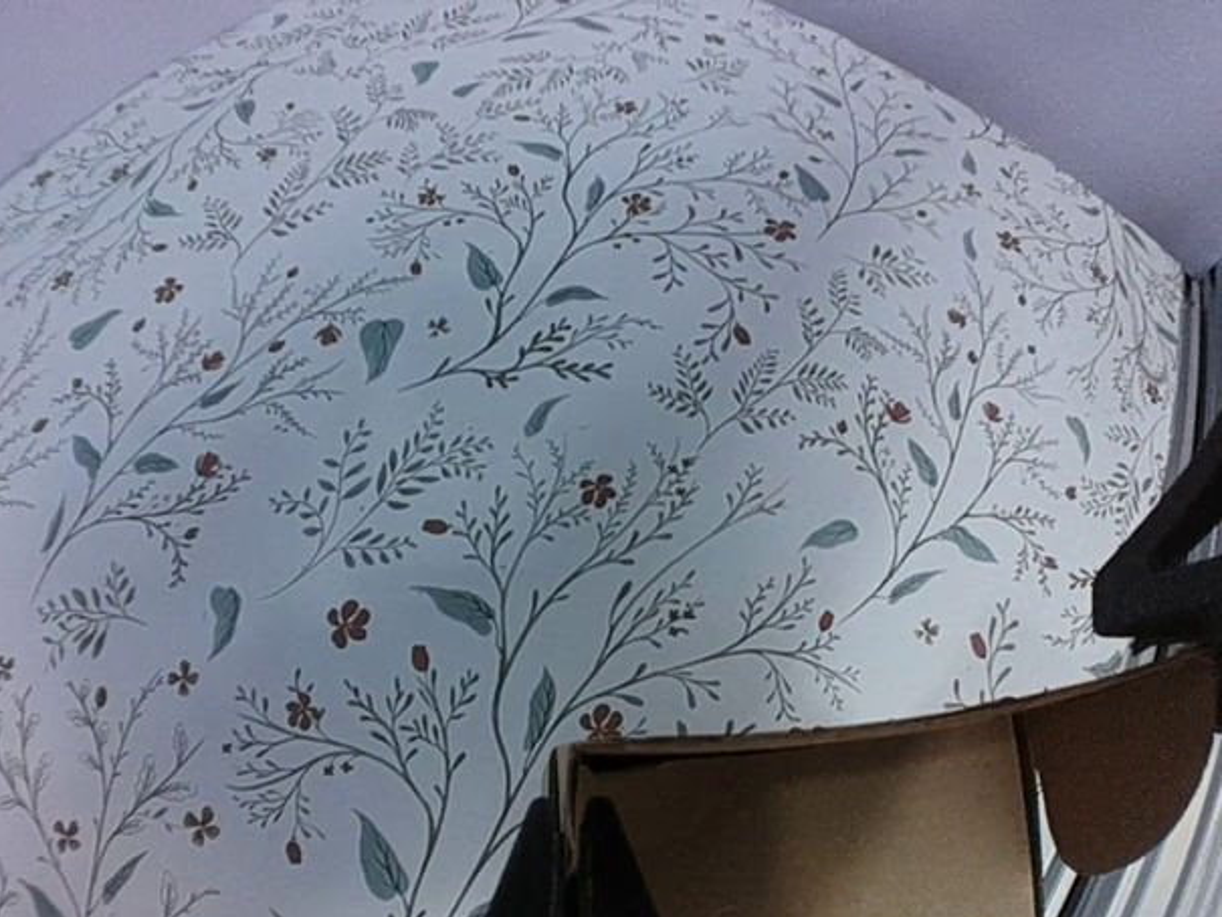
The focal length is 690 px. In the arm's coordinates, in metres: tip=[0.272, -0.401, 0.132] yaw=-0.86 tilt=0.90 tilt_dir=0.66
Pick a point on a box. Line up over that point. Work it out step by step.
Box: pixel (873, 847)
Spot straight below the gripper: (572, 829)
Error right in the image ≈ 0.062 m
Error up in the image ≈ -0.009 m
Image right, in the arm's axes = (cos(yaw), sin(yaw)) = (cos(-0.86), sin(-0.86)) = (0.652, -0.758)
Image up, in the arm's axes = (-sin(yaw), cos(yaw)) = (0.758, 0.652)
Move = error right · image right + error up · image up = 0.062 · (0.652, -0.758) + (-0.009) · (0.758, 0.652) = (0.034, -0.053) m
New position = tip + move = (0.272, -0.401) + (0.034, -0.053) = (0.306, -0.454) m
Length of the move = √(0.034² + (-0.053)²) = 0.063 m
Lined up already (within 0.02 m)? 0.063 ≥ 0.02, so no
